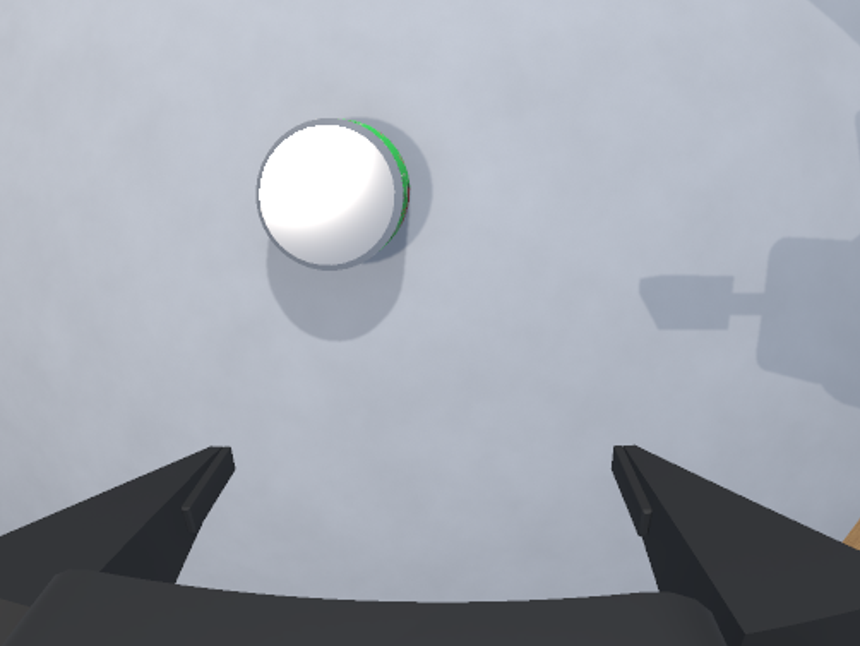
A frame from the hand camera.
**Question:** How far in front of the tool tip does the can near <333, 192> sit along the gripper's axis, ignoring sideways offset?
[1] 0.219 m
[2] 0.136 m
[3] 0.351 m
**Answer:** [1] 0.219 m

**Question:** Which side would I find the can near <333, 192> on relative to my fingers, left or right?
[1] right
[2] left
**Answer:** [2] left

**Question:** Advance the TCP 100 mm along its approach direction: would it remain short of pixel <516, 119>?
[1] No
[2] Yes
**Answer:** [2] Yes

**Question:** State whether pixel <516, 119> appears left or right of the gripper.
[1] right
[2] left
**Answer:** [1] right

